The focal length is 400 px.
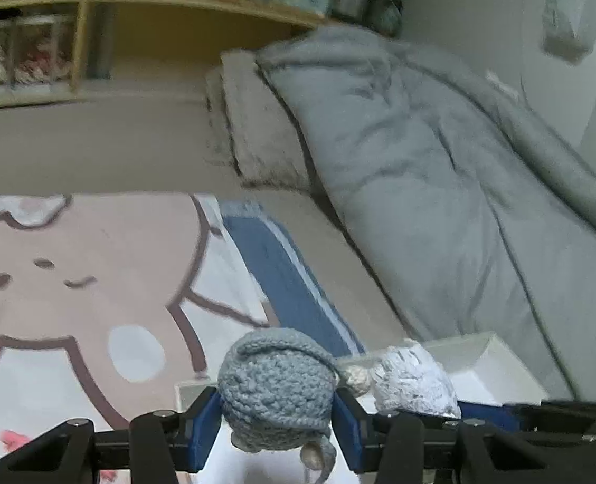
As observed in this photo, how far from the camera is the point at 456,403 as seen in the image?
0.592 ft

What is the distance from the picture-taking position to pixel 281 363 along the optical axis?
13.4cm

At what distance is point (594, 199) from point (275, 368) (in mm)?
655

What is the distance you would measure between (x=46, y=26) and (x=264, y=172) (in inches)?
29.15

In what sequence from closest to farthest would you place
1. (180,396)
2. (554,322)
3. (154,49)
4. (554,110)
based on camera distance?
(180,396) → (554,322) → (554,110) → (154,49)

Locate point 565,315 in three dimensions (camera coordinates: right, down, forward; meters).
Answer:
(0.280, 0.064, 0.336)

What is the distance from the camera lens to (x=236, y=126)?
712 mm

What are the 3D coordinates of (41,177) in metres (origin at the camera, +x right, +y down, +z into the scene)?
(-0.391, -0.116, 0.514)

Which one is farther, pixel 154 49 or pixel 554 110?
pixel 154 49

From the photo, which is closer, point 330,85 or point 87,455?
point 87,455

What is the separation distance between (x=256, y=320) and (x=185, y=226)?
162mm

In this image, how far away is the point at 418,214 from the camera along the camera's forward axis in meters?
0.496

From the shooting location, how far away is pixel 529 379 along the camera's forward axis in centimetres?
31.7

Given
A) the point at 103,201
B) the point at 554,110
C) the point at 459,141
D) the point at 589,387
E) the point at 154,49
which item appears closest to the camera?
the point at 589,387

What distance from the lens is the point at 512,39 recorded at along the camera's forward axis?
34.96 inches

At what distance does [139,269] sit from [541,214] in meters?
0.509

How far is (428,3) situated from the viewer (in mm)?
1151

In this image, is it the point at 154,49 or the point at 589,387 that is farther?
the point at 154,49

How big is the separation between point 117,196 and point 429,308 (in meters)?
0.406

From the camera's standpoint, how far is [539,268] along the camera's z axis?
0.385 metres

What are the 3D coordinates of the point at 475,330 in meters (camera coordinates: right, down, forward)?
(0.192, 0.089, 0.386)

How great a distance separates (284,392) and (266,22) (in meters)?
1.274

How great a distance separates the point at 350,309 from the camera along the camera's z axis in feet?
1.458
